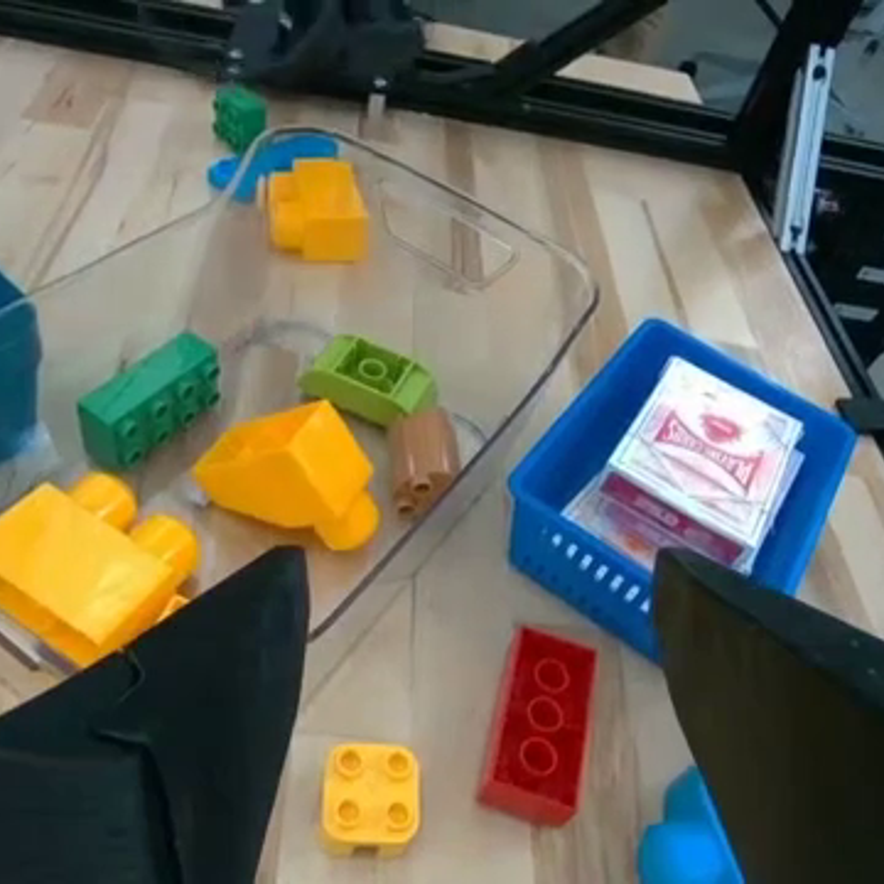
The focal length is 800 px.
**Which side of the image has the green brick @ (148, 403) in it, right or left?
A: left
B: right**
A: left

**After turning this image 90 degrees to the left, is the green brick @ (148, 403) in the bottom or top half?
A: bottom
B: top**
A: bottom

